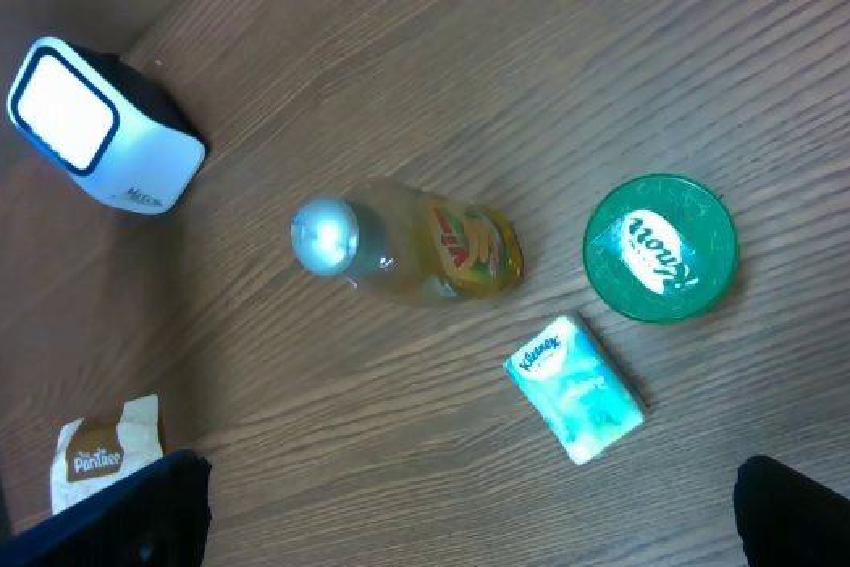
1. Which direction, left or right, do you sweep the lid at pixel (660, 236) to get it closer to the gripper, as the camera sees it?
left
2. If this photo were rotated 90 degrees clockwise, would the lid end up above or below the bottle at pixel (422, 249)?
below
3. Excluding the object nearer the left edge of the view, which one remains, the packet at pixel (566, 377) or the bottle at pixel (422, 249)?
the packet
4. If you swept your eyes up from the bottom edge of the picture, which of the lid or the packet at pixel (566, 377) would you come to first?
the packet
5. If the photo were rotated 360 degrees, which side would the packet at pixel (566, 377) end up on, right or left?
right
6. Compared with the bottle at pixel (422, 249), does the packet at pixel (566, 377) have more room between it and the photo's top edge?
yes
